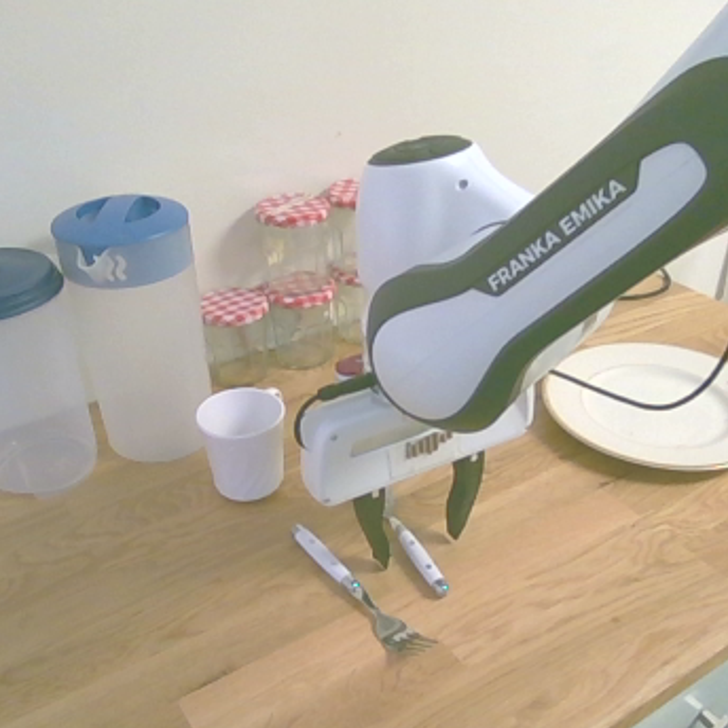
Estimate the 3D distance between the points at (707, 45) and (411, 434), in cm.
35.0
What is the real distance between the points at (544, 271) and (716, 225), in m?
0.078
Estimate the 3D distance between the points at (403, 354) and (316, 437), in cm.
16.9
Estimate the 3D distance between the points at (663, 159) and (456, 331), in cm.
12.8
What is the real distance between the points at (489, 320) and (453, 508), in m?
0.344
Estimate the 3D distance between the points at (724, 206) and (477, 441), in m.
0.348
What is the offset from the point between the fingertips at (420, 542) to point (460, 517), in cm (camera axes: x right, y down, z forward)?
3.6, -2.3, 0.0
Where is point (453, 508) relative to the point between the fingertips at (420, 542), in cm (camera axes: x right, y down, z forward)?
3.1, -3.0, 0.7
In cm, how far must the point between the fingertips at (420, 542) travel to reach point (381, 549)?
5.0
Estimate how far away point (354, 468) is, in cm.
62.7
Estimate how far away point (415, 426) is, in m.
0.637
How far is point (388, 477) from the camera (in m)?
0.648
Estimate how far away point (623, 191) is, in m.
0.358
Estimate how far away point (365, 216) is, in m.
0.540
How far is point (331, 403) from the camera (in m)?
0.602
